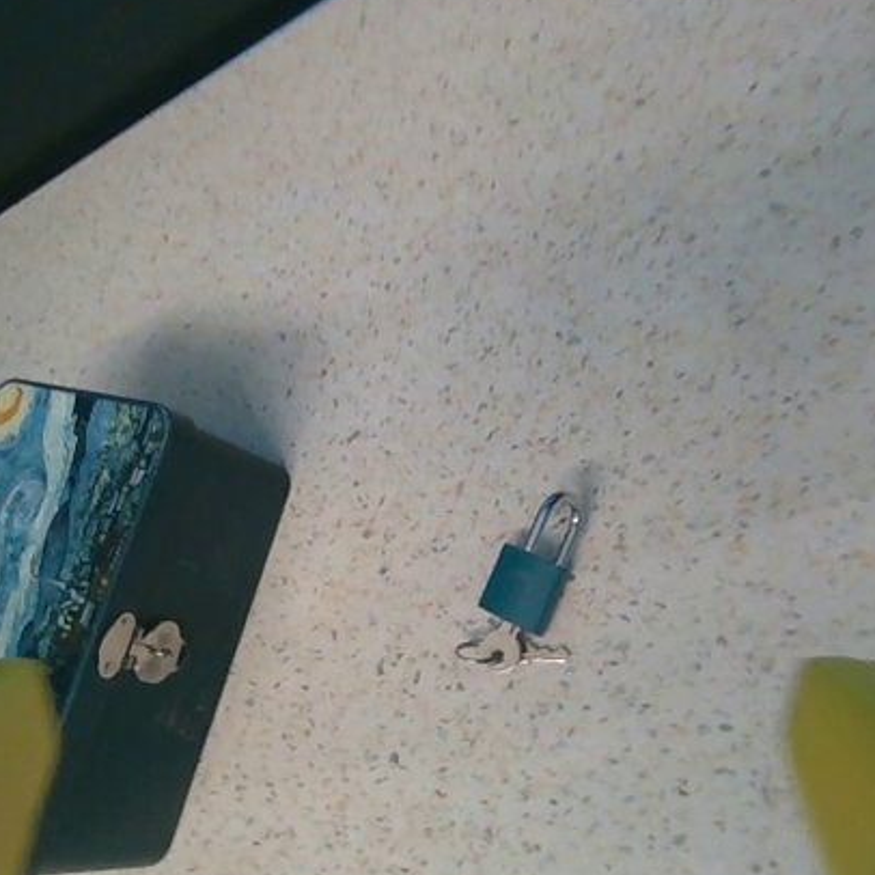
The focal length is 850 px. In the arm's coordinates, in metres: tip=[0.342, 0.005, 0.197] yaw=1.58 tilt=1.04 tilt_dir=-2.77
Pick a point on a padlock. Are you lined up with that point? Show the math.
Padlock: at (522, 591)
Going straight down, the gripper lands at: (755, 774)
Gap right in the picture ≈ -0.061 m
Gap up in the picture ≈ 0.058 m
Picture right, in the arm's axes = (cos(yaw), sin(yaw)) = (cos(1.58), sin(1.58)) = (-0.009, 1.000)
Picture up, in the arm's axes = (-sin(yaw), cos(yaw)) = (-1.000, -0.009)
Move = gap right × picture right + gap up × picture up = -0.061 × (-0.009, 1.000) + 0.058 × (-1.000, -0.009) = (-0.057, -0.062) m
Target = tip + move = (0.342, 0.005) + (-0.057, -0.062) = (0.285, -0.057) m
Distance to move = √((-0.057)² + (-0.062)²) = 0.084 m
Lined up (within 0.02 m)? 0.084 ≥ 0.02, so no
